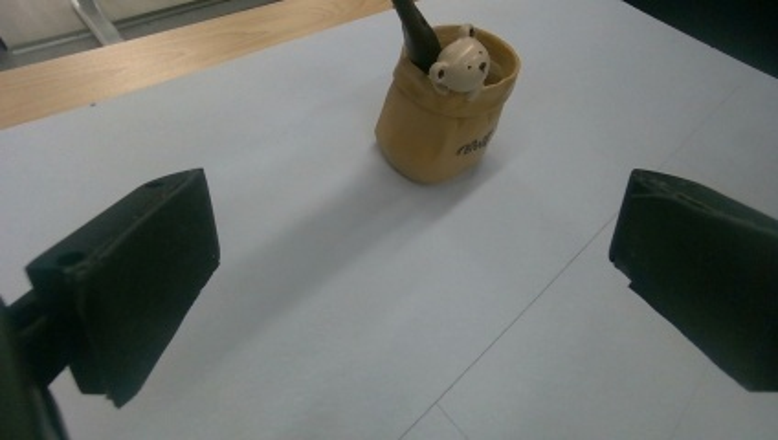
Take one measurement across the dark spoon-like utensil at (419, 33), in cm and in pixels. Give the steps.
Real size ≈ 1.5 cm
Opposite edges: (404, 38), (432, 29)
Size in the image = sqrt((432 - 404)^2 + (38 - 29)^2) = 29 px
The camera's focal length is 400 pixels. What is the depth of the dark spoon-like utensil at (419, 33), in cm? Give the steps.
Distance from the camera = focal length * real size / size in the image = 400 * 1.5 / 29 = 20.7 cm
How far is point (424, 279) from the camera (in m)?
0.237
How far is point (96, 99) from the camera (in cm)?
31.3
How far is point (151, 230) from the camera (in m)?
0.064
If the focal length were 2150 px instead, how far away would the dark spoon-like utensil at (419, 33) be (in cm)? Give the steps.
Distance from the camera = focal length * real size / size in the image = 2150 * 1.5 / 29 = 111.2 cm
